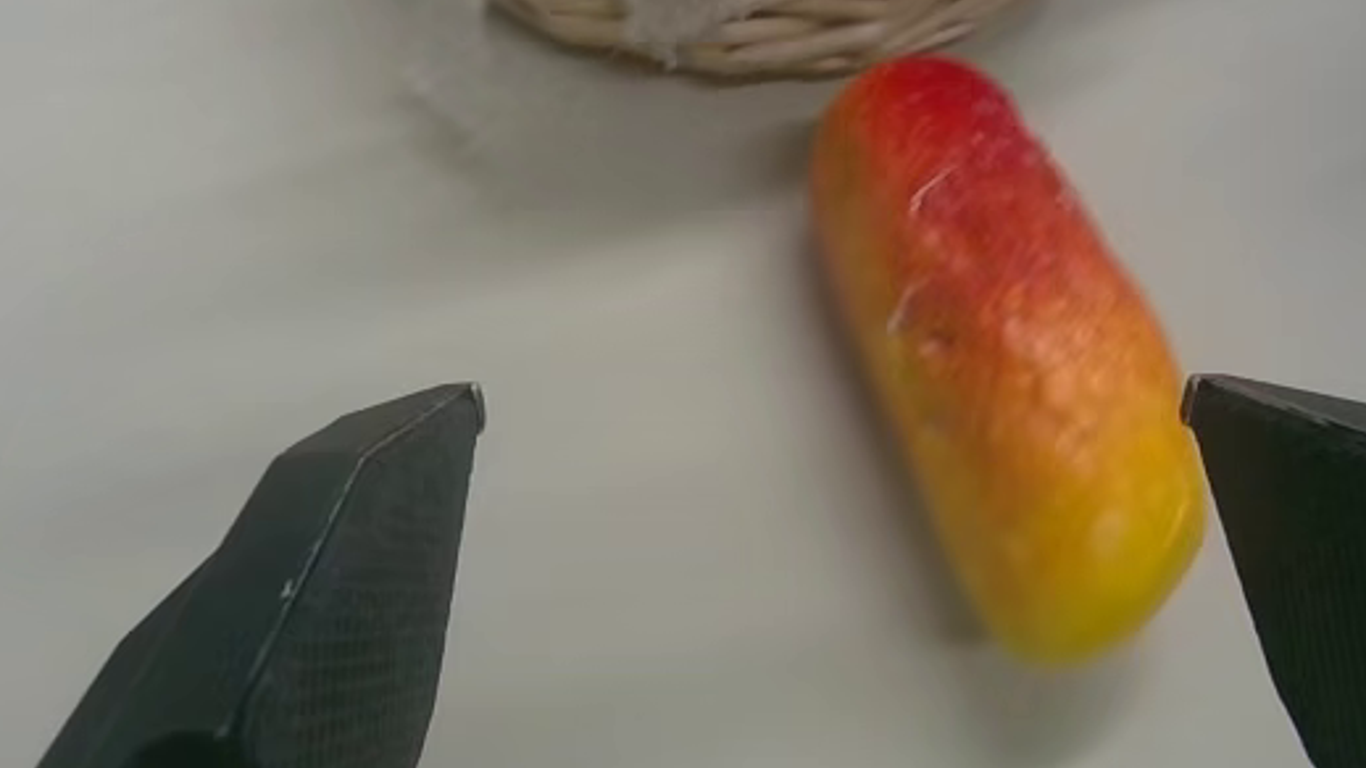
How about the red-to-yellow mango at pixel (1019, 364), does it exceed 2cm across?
Yes.
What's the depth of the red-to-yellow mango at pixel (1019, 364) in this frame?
Approx. 149mm.
